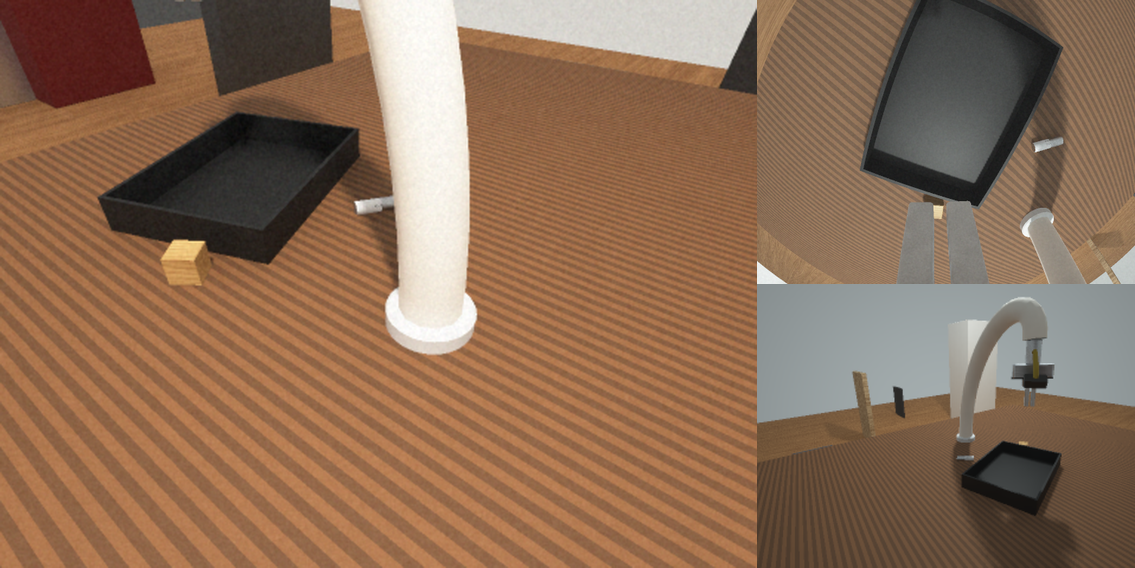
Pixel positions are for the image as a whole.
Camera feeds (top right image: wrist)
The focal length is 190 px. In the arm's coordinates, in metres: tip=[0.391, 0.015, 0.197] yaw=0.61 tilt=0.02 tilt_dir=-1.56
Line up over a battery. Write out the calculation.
Battery: at (1047, 143)
Where the gripper would land: (939, 109)
Gap right in the picture ≈ 0.201 m
Gap up in the picture ≈ -0.060 m
Picture right, in the arm's axes = (cos(yaw), sin(yaw)) = (cos(0.61), sin(0.61)) = (0.820, 0.573)
Picture up, in the arm's axes = (-sin(yaw), cos(yaw)) = (-0.573, 0.820)
Move = gap right · picture right + gap up · picture up = 0.201 · (0.820, 0.573) + (-0.060) · (-0.573, 0.820) = (0.199, 0.066) m
New position = tip + move = (0.391, 0.015) + (0.199, 0.066) = (0.590, 0.081) m
Length of the move = √(0.199² + 0.066²) = 0.210 m
Already lined up (within 0.02 m)? 0.210 ≥ 0.02, so no
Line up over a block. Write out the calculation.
Block: at (936, 206)
Where the gripper would land: (939, 109)
Gap right in the picture ≈ -0.009 m
Gap up in the picture ≈ -0.173 m
Picture right, in the arm's axes = (cos(yaw), sin(yaw)) = (cos(0.61), sin(0.61)) = (0.820, 0.573)
Picture up, in the arm's axes = (-sin(yaw), cos(yaw)) = (-0.573, 0.820)
Move = gap right · picture right + gap up · picture up = -0.009 · (0.820, 0.573) + (-0.173) · (-0.573, 0.820) = (0.092, -0.147) m
New position = tip + move = (0.391, 0.015) + (0.092, -0.147) = (0.483, -0.132) m
Length of the move = √(0.092² + (-0.147)²) = 0.173 m
Already lined up (within 0.02 m)? 0.173 ≥ 0.02, so no
